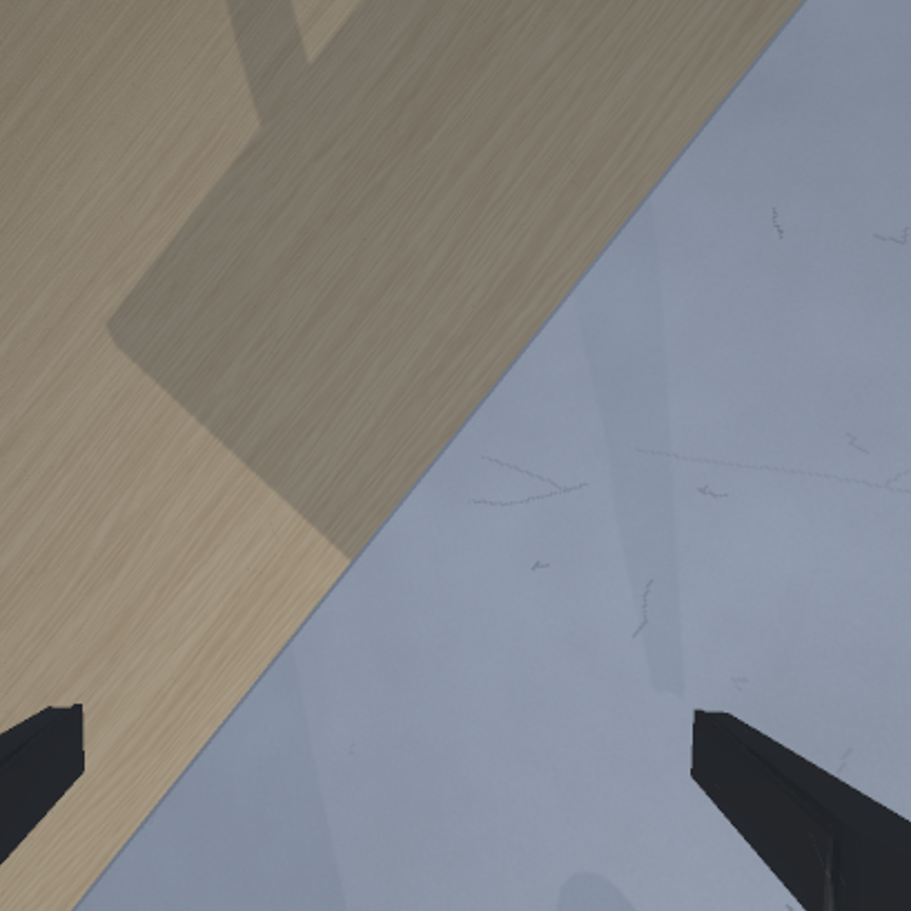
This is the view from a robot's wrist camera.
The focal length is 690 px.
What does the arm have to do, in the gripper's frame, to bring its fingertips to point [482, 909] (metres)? Right: 0.019 m, down: 0.042 m and forward: 0.012 m.
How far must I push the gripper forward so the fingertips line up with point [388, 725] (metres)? 0.032 m.
